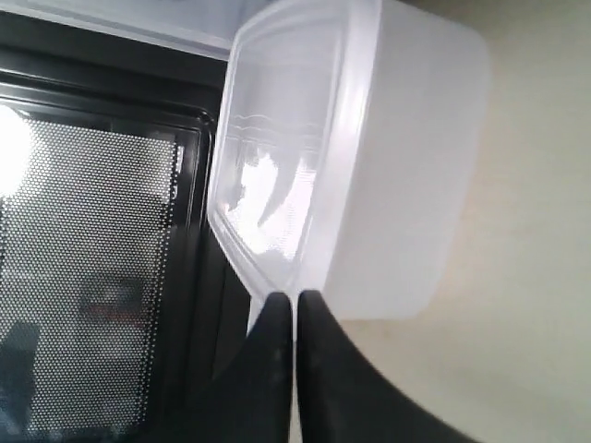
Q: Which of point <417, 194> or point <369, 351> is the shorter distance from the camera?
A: point <417, 194>
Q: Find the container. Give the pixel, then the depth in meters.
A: <368, 156>, 0.151 m
